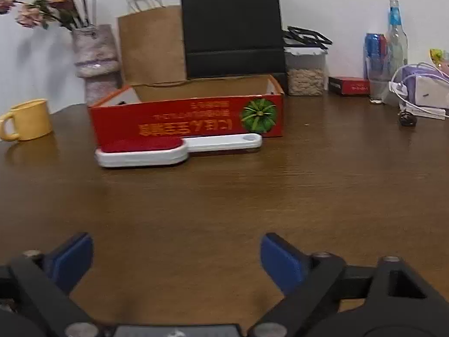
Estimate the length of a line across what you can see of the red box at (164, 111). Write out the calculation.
Physical span ≈ 32.7 cm
Edge pixels: (90, 116), (283, 105)
Apparent span = sqrt((283 - 90)^2 + (116 - 105)^2) = 193 px
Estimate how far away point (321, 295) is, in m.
0.068
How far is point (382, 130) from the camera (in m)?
0.480
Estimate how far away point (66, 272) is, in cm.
10.6
